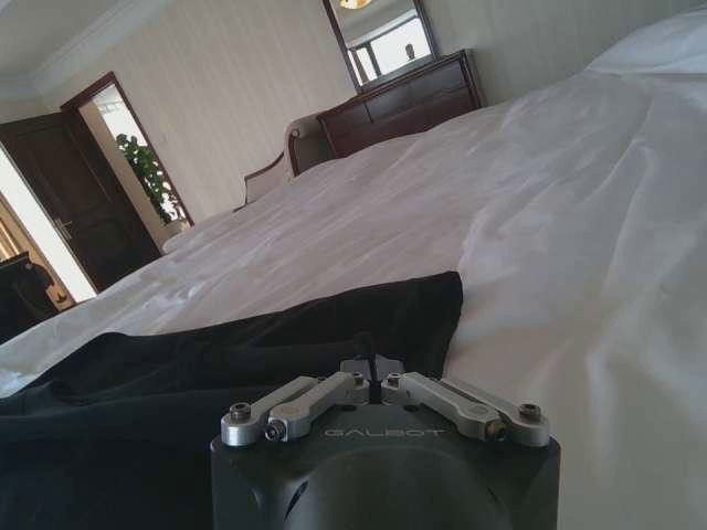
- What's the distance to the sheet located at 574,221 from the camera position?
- 37.6 centimeters
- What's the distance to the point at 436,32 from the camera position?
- 316.8 centimeters
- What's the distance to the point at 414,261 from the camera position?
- 46.4 centimeters
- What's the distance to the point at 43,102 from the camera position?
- 454.1 centimeters
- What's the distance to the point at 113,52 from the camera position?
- 413.1 centimeters
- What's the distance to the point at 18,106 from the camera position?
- 432.6 centimeters
